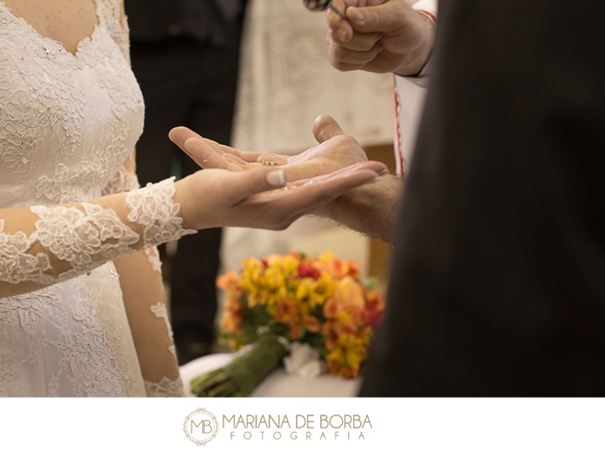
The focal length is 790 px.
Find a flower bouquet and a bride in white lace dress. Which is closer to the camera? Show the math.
Flower bouquet: pixel (293, 321), depth ≈ 123.9 cm
Bride in white lace dress: pixel (44, 177), depth ≈ 86.7 cm
Comparison: 86.7 < 123.9
Closer to the camera: bride in white lace dress
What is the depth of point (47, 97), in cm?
83.7
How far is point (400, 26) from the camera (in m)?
0.909
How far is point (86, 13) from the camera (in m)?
0.955
